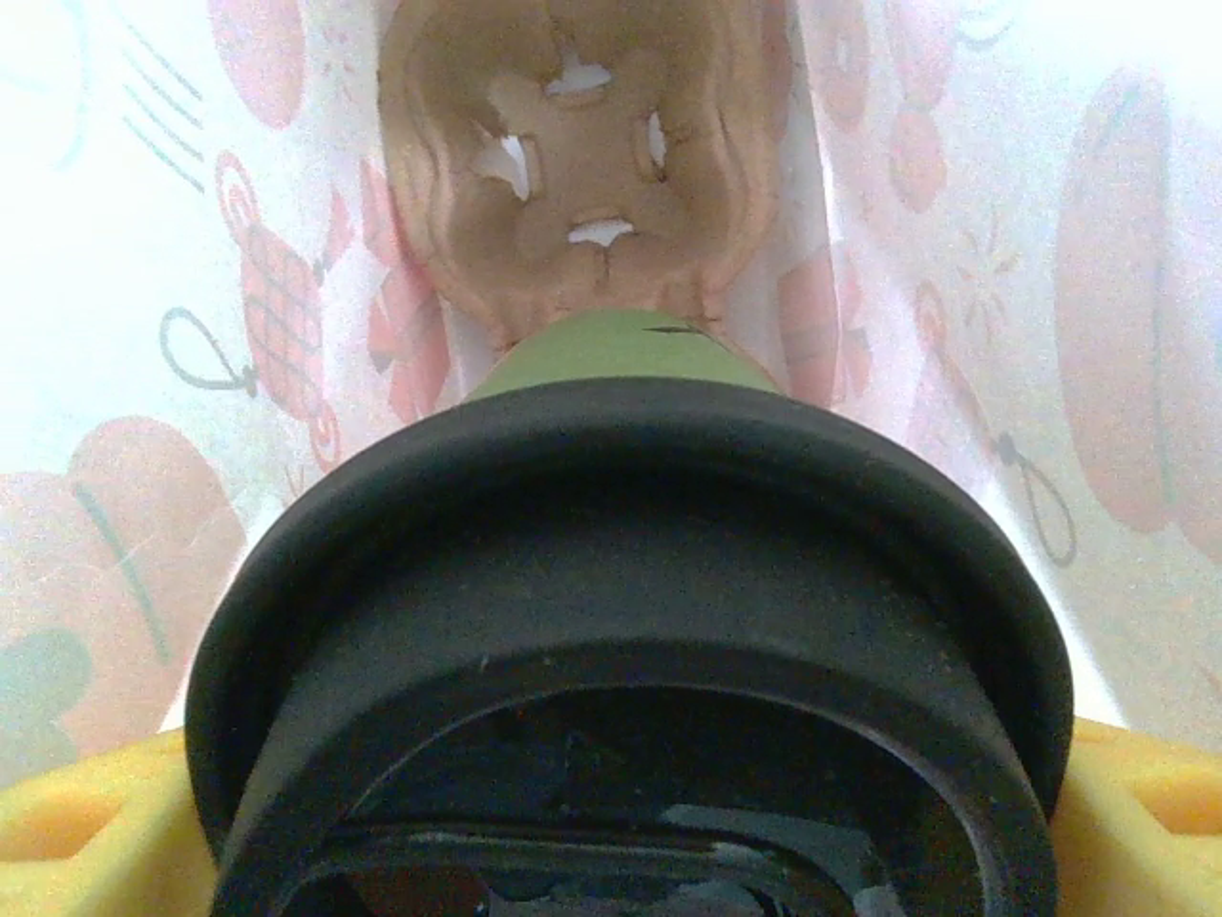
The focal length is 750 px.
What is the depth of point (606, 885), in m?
0.07
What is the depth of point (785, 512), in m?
0.06
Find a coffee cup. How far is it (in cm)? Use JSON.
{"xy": [631, 554], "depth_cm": 5.4}
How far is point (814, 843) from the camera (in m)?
0.06
